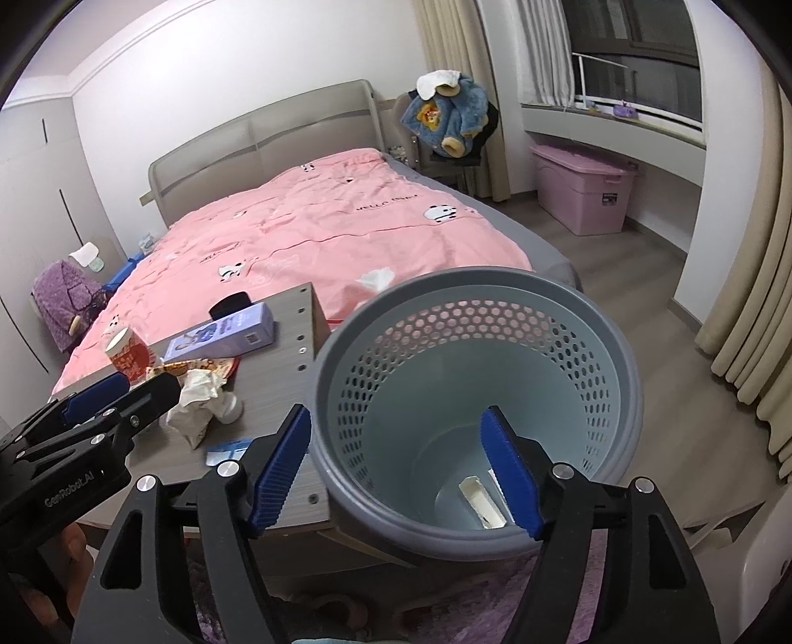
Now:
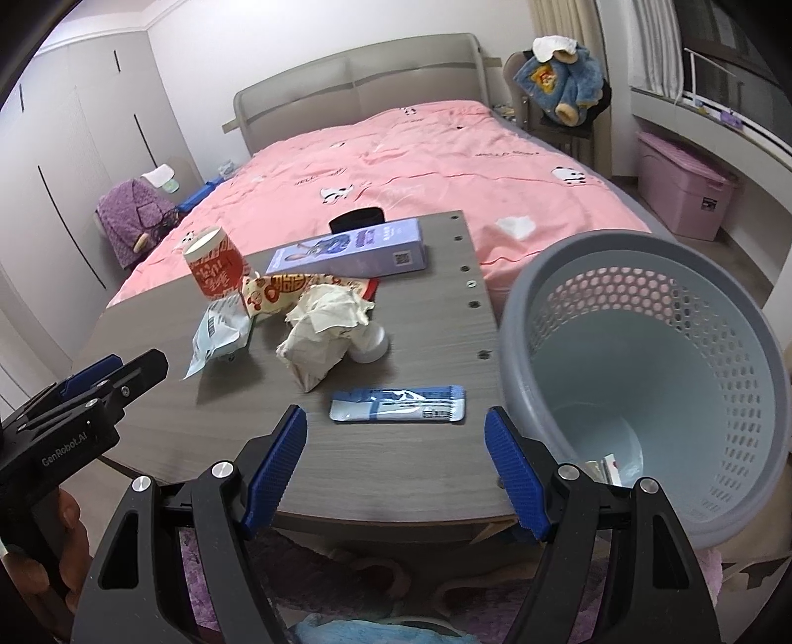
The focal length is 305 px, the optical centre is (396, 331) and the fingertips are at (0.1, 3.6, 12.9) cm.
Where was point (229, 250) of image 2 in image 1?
[137, 345]
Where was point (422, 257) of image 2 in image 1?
[268, 334]
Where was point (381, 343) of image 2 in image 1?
[234, 408]
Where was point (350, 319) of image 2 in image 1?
[205, 394]
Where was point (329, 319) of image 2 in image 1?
[190, 397]
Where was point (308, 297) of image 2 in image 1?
[183, 381]
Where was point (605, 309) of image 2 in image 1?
[454, 340]
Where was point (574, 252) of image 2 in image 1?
[391, 302]
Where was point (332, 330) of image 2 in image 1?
[194, 404]
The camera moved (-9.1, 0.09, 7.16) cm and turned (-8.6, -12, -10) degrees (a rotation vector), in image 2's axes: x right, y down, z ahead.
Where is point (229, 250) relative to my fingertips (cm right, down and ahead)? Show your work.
In image 1: (137, 345)
Lens distortion: too large to triangulate
Depth: about 28.1 cm
Right of the camera: about -17.7 cm
Down from the camera: about -8.6 cm
From the fingertips = (right, down, depth) - fingertips = (-17.7, -8.6, 28.1) - (0.1, 3.6, 12.9) = (-17.8, -12.2, 15.2) cm
Between the fingers? no
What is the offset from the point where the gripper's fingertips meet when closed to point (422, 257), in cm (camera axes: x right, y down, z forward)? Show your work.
In image 1: (268, 334)
Lens distortion: too large to triangulate
Depth: about 26.2 cm
Right of the camera: about 2.3 cm
Down from the camera: about -6.5 cm
From the fingertips = (right, down, depth) - fingertips = (2.3, -6.5, 26.2) - (0.1, 3.6, 12.9) = (2.2, -10.1, 13.3) cm
Between the fingers? no
